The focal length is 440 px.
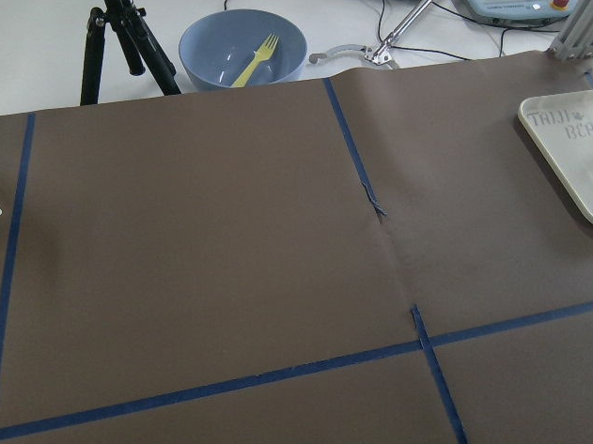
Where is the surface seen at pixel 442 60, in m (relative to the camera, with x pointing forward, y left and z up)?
(0.826, -0.275, 0.305)

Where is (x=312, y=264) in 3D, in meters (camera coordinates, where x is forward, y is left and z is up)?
(0.468, -0.017, -0.045)

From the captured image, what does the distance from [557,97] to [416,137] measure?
220 mm

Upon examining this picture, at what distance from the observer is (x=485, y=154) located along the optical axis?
1.845ft

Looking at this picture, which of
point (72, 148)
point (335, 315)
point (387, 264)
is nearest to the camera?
point (335, 315)

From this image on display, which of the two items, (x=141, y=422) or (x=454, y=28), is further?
(x=454, y=28)

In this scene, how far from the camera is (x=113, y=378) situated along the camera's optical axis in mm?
397

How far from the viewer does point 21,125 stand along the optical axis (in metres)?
0.56

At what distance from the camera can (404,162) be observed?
1.802 feet

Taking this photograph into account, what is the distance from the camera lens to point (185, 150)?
54.4cm

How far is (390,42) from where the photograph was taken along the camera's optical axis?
0.82 meters

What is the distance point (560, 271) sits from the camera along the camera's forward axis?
47.5 centimetres

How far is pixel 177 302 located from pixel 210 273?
4.5cm

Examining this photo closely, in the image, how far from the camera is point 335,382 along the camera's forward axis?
0.40 m

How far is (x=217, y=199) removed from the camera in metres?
0.51

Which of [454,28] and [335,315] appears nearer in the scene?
[335,315]

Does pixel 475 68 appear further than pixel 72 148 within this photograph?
Yes

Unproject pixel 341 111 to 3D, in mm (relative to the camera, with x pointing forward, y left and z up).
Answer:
(593, -61, 150)

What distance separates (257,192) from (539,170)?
35.7 cm

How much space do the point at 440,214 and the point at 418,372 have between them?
0.19 meters

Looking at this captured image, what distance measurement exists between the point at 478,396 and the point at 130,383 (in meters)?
0.32

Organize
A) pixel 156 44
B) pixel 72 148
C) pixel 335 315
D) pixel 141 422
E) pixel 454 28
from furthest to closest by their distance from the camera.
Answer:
pixel 454 28 > pixel 156 44 > pixel 72 148 > pixel 335 315 > pixel 141 422

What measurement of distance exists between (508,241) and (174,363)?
381 millimetres
